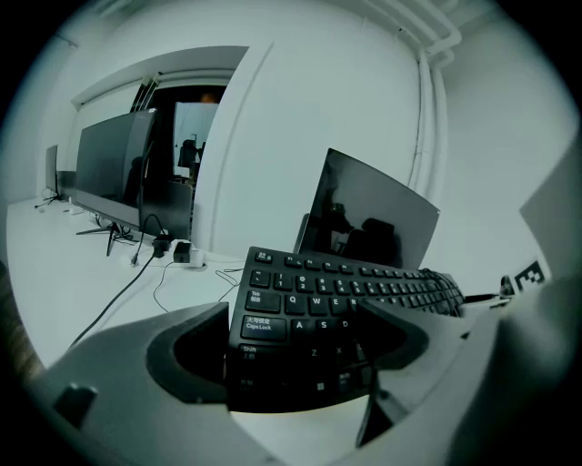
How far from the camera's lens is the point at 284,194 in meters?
0.580

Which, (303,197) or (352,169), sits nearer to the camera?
(352,169)

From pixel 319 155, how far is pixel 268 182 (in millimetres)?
258

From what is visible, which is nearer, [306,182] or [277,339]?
[277,339]

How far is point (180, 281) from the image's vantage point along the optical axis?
0.319 metres

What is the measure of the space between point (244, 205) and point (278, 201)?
0.151m

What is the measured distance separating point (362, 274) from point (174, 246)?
53.2 cm

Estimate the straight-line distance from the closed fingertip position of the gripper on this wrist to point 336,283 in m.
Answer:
0.033

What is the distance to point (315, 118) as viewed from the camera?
0.507 metres

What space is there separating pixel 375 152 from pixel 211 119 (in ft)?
11.829

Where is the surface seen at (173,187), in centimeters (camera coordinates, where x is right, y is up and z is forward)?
(-45.7, 17.0, 41.3)

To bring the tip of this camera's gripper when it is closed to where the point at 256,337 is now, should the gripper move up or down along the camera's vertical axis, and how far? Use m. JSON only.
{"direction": "down", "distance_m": 0.019}

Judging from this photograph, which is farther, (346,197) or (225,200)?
(225,200)

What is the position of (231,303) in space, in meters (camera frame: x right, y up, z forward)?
(-0.161, -0.189, 0.321)

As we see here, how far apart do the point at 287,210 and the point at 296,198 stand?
0.064 metres

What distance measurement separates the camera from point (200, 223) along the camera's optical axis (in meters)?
0.540

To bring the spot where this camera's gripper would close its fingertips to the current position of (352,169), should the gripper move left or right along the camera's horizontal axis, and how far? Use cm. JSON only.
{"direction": "right", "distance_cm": 17.6}

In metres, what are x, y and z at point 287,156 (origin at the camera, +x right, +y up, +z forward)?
(-0.019, 0.325, 0.539)

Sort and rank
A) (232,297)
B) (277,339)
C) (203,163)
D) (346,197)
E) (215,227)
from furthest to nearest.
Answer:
(215,227) > (203,163) > (346,197) > (232,297) > (277,339)

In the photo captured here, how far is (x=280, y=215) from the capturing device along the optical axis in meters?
0.601

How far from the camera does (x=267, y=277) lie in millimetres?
108

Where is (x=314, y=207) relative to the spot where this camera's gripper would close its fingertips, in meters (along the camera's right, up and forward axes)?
(0.057, 0.129, 0.291)

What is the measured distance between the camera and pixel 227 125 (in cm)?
45.4

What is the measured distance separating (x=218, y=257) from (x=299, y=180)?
1.536ft

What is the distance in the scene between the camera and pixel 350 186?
39.3cm

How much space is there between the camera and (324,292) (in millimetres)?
109

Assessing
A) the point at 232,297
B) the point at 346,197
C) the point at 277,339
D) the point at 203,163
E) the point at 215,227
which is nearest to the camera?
the point at 277,339
